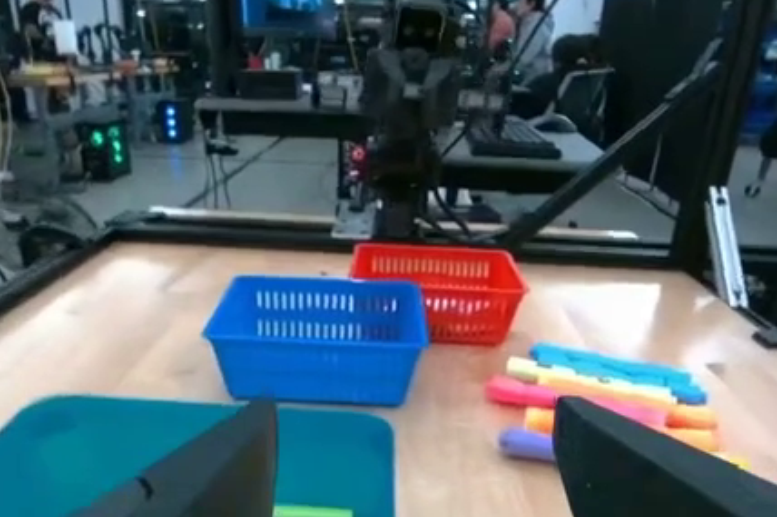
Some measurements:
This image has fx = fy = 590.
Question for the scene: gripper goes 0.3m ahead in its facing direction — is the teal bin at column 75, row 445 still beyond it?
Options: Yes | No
No
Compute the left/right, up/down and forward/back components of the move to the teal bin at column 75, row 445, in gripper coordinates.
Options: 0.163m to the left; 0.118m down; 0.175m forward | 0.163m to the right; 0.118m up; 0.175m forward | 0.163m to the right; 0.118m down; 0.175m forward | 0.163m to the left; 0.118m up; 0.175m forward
0.163m to the left; 0.118m down; 0.175m forward
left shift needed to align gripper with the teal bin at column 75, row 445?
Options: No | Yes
Yes
